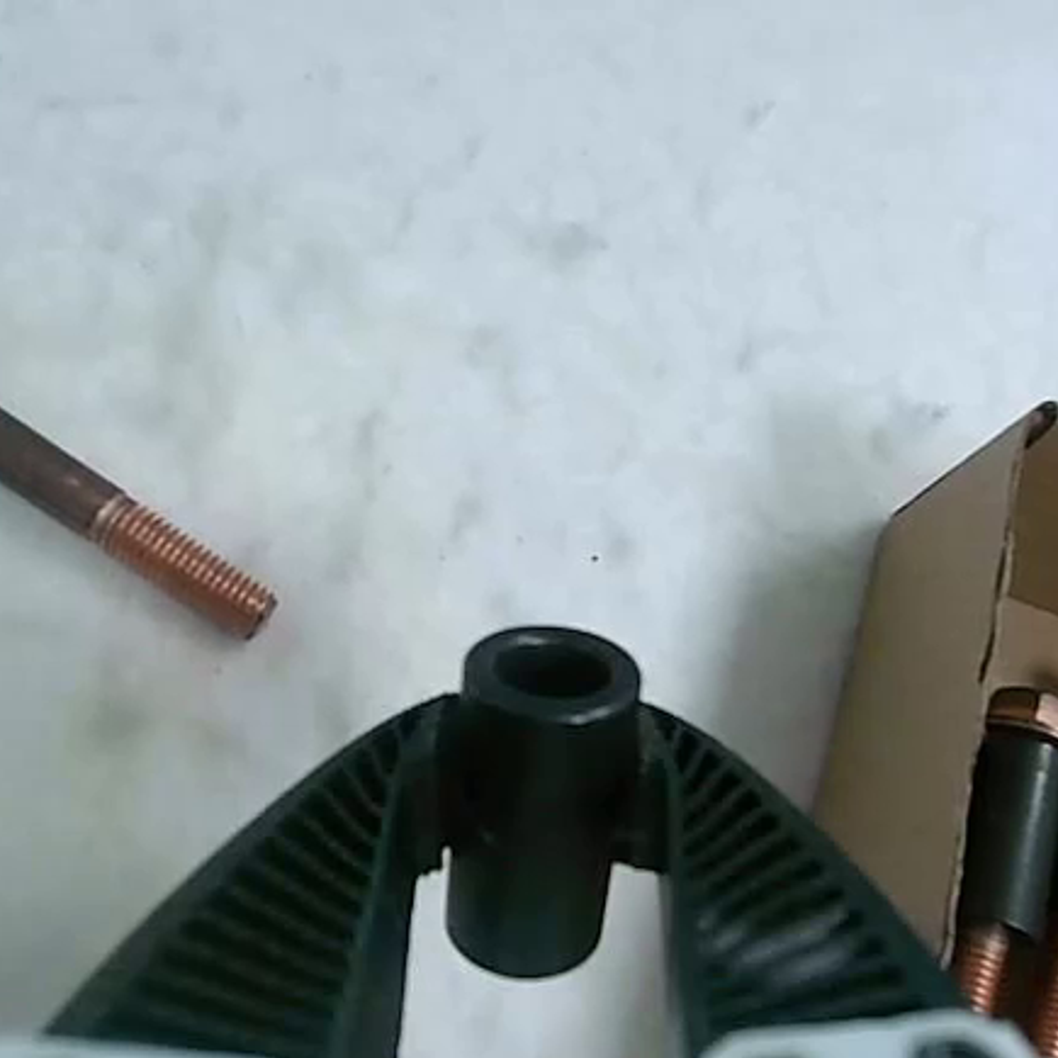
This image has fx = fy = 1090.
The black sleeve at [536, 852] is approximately 2.2cm in width.
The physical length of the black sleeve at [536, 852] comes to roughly 4.3cm.
